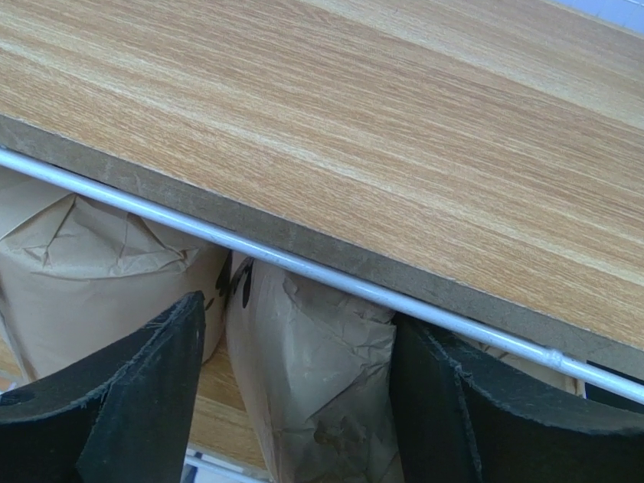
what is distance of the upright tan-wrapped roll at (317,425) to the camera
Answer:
Looks like 0.113 m.
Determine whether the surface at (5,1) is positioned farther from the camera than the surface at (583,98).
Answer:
No.
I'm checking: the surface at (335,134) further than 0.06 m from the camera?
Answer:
Yes.
